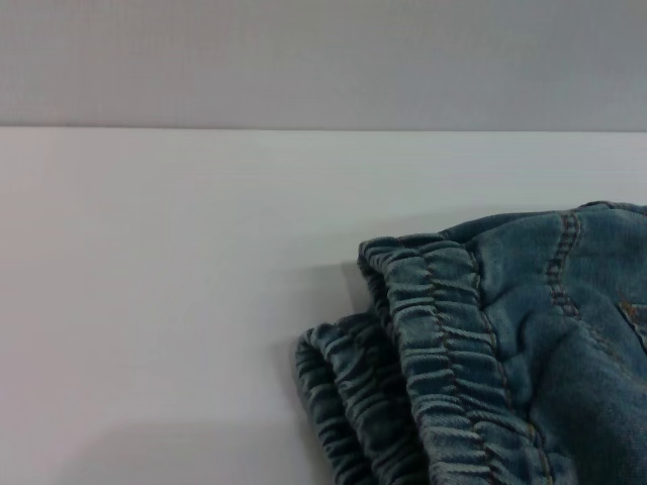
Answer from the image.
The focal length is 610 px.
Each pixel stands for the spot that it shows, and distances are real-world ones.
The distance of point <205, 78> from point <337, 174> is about 0.08 m.
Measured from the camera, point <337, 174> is 0.32 m away.
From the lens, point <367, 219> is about 0.30 m away.
